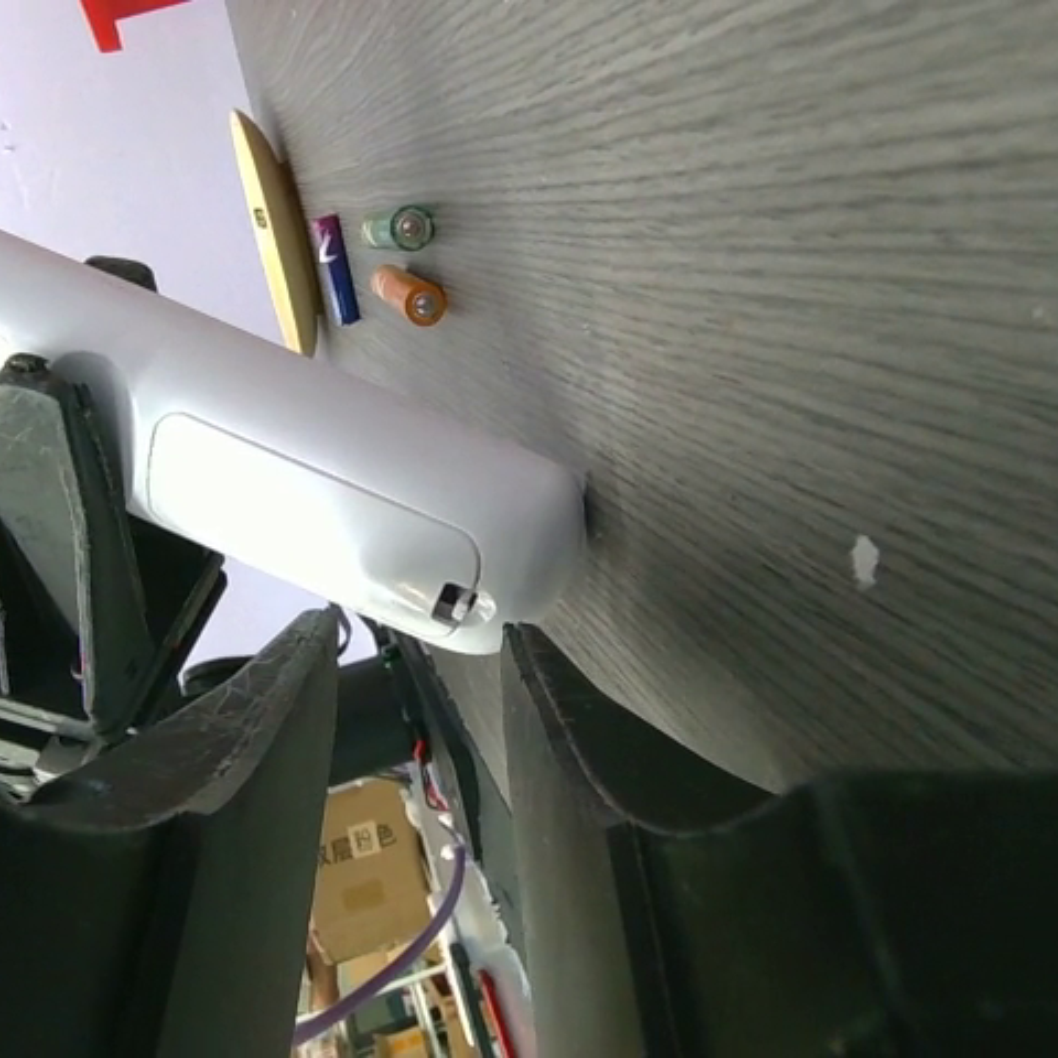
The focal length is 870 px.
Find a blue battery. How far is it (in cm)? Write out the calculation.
Position in the image: (333, 263)
Opposite edges: (323, 216), (348, 325)
Span in pixels = √((348 − 323)² + (325 − 216)²) = 112 px
Real span ≈ 4.3 cm
Depth = focal length × real span ÷ span in pixels = 870 × 4.3 ÷ 112 = 33.4 cm
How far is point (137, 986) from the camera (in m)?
0.057
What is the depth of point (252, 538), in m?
0.155
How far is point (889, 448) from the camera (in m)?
0.073
